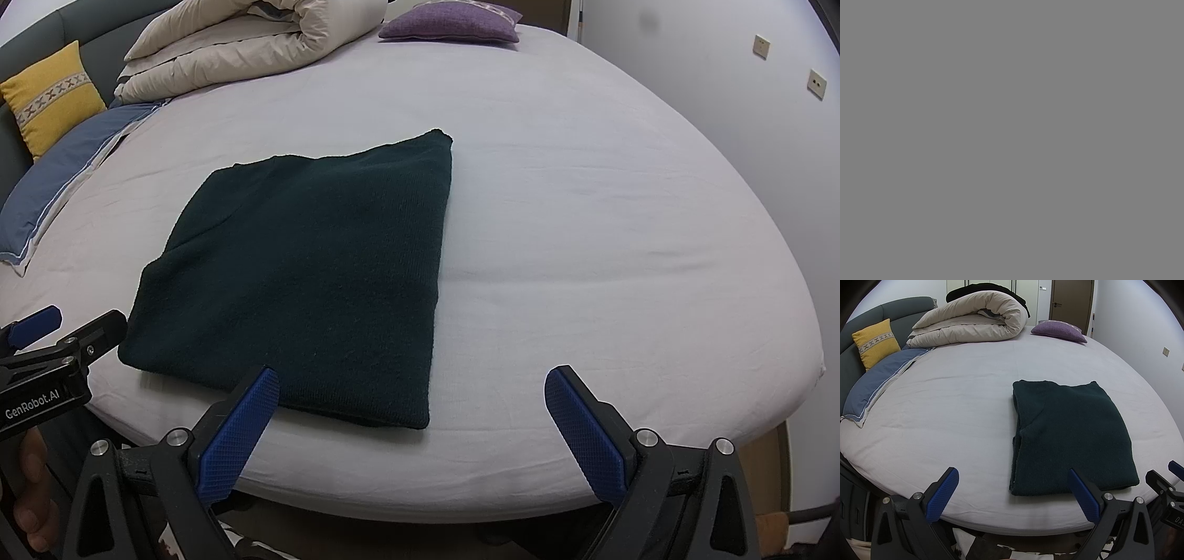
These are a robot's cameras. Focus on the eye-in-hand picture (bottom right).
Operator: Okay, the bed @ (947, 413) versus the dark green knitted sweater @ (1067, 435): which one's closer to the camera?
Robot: dark green knitted sweater
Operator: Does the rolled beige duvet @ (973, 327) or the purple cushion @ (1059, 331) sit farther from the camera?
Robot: purple cushion
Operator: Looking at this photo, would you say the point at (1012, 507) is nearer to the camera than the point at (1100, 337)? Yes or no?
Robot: yes
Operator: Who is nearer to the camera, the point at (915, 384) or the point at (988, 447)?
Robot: point at (988, 447)
